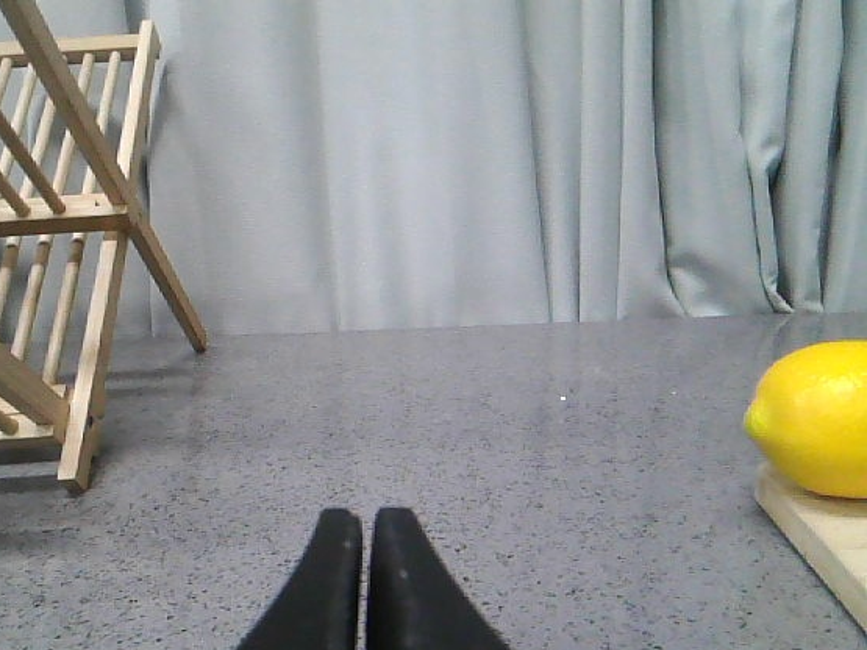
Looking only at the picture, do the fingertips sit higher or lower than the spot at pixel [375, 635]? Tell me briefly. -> In the picture, the fingertips appear higher than the spot at pixel [375, 635].
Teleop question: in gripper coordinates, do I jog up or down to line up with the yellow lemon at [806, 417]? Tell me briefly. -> It's down in the gripper's frame.
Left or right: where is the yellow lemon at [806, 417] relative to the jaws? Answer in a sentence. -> To center on the yellow lemon at [806, 417], the arm must translate right.
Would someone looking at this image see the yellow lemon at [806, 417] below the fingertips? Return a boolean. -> False.
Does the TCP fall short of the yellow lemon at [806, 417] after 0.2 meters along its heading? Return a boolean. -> false
